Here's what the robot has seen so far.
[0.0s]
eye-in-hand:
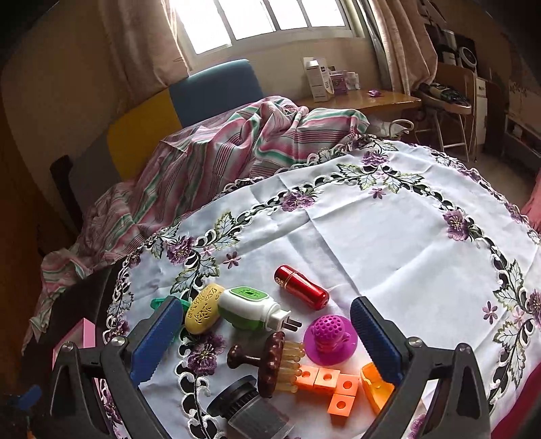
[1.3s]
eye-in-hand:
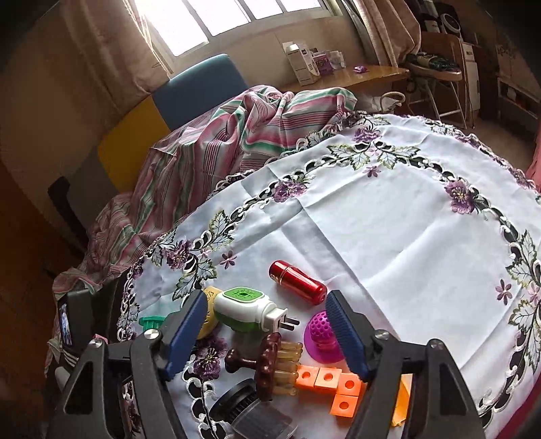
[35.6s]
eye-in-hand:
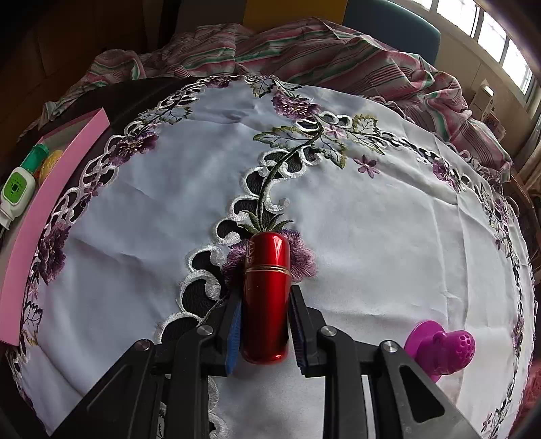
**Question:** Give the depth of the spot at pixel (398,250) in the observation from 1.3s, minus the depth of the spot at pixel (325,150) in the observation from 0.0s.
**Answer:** -223 mm

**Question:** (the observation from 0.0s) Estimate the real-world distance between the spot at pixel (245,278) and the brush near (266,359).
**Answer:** about 147 mm

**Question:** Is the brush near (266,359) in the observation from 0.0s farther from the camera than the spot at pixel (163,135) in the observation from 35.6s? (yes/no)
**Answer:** no

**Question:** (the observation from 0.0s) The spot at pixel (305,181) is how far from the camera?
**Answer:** about 389 mm

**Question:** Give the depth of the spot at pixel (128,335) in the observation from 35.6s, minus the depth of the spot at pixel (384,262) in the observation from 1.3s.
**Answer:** -102 mm

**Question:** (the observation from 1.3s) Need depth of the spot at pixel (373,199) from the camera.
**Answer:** about 257 mm

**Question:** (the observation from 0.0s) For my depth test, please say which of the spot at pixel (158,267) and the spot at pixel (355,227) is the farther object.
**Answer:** the spot at pixel (158,267)

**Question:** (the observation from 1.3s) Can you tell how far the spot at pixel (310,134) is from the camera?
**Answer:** about 396 mm

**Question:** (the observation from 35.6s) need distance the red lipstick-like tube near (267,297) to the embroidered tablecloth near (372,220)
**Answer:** about 111 mm

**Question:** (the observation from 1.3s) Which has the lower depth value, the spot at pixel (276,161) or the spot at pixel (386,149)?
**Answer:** the spot at pixel (386,149)

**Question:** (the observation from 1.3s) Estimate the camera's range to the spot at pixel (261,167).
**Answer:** about 411 mm

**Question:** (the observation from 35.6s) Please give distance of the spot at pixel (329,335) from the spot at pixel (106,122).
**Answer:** about 332 mm

